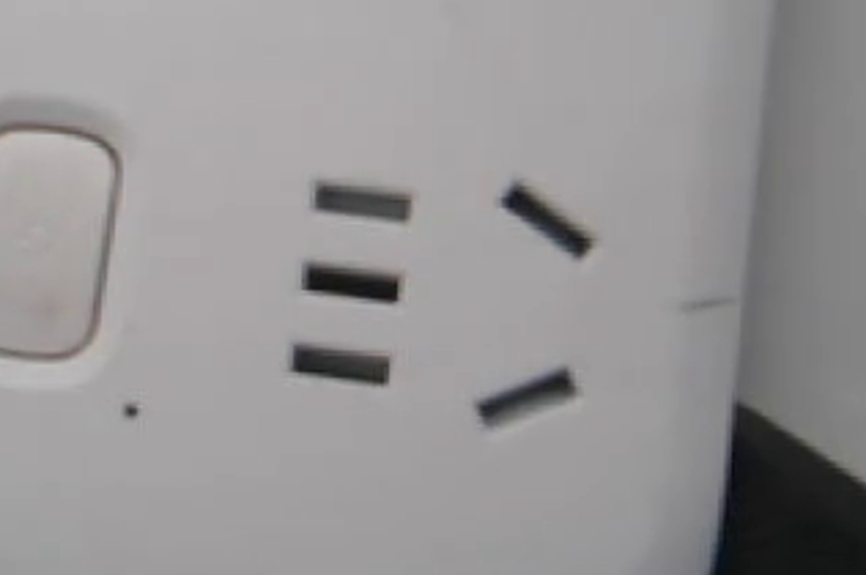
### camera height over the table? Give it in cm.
13.0

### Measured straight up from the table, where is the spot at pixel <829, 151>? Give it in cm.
0.0

